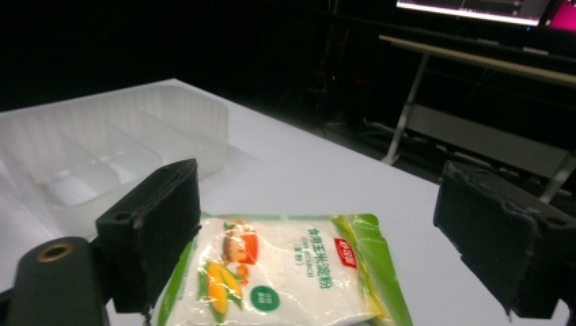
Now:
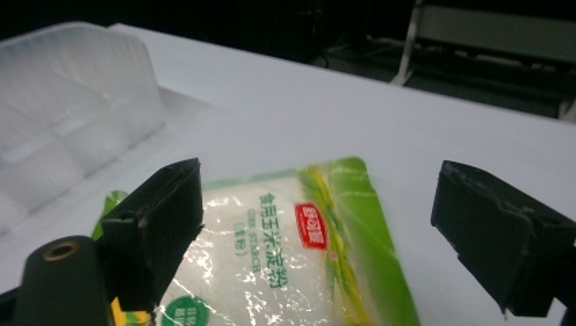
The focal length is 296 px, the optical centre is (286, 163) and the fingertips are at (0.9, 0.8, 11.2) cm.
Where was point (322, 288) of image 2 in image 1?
[356, 291]
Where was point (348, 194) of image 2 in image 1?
[366, 240]
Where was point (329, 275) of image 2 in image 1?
[360, 284]
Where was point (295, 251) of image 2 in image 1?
[336, 267]
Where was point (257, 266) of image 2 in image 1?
[311, 273]
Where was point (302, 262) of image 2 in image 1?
[341, 274]
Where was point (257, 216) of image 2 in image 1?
[308, 242]
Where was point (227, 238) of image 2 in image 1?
[289, 253]
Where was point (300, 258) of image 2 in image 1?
[340, 272]
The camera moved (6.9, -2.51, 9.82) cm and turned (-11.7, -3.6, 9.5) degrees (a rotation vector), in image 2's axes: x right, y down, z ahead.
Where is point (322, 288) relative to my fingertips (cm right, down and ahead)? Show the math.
Match in image 1: (356, 291)
Lens distortion: small
Without the rotation = (356, 291) rotated by (11.7, 3.6, -9.5) degrees = (386, 212)
Parallax in y = 212 − 288 = -76 px
Pixels from centre = 212 − 163 = 49 px
Depth = (focal length × move down − pixels from centre × move ahead) / parallax = (296 × (-2.51) − 49 × 9.82) / (-76) = (-742.96 − 481.18) / (-76) = -1224.14 / (-76) = 16.1 cm
Right of the camera = (x − centre x) × depth / focal length = (322 − 286) × 16.1 / 296 = 2.0 cm
Down from the camera = (y − centre y) × depth / focal length = (288 − 163) × 16.1 / 296 = 6.8 cm
Offset = (right, down, depth) − fingertips = (2.0, 6.8, 16.1) − (0.9, 0.8, 11.2) = (1.1, 6.0, 4.9) cm
Is that point where the fingertips would close? no
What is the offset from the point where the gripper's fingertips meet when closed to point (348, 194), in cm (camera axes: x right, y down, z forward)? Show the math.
Match in image 1: (366, 240)
Lens distortion: small
Without the rotation = (366, 240) rotated by (11.7, 3.6, -9.5) degrees = (391, 164)
Parallax in x = 391 − 348 = 43 px
Pixels from centre = 391 − 286 = 105 px
Depth = (focal length × move right − pixels from centre × move ahead) / parallax = (296 × 6.9 − 105 × 9.82) / 43 = (2042.4 − 1031.1) / 43 = 1011.3 / 43 = 23.5 cm
Right of the camera = (x − centre x) × depth / focal length = (348 − 286) × 23.5 / 296 = 4.9 cm
Down from the camera = (y − centre y) × depth / focal length = (194 − 163) × 23.5 / 296 = 2.5 cm
Offset = (right, down, depth) − fingertips = (4.9, 2.5, 23.5) − (0.9, 0.8, 11.2) = (4.0, 1.7, 12.3) cm
Is that point where the fingertips would close? no
